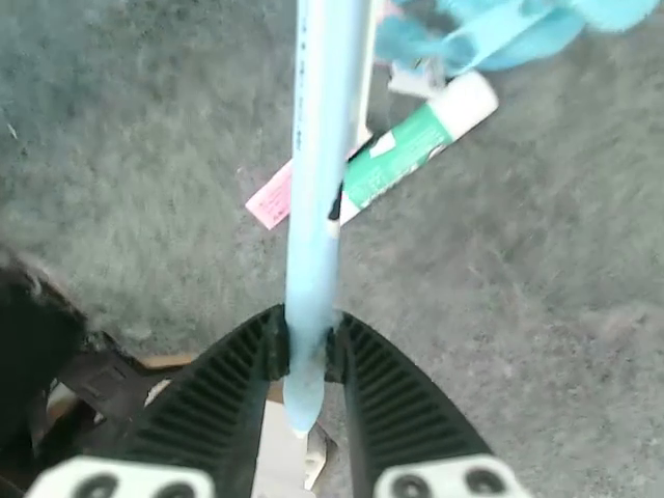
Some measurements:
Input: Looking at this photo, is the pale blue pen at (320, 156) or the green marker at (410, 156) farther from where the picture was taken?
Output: green marker
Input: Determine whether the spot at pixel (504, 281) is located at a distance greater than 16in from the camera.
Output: No.
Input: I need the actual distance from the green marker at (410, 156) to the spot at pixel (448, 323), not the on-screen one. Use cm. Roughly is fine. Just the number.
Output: 9
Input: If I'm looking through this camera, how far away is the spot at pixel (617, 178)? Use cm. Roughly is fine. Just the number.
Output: 21
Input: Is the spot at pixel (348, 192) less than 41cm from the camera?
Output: Yes.
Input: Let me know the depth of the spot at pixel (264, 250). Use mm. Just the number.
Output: 221
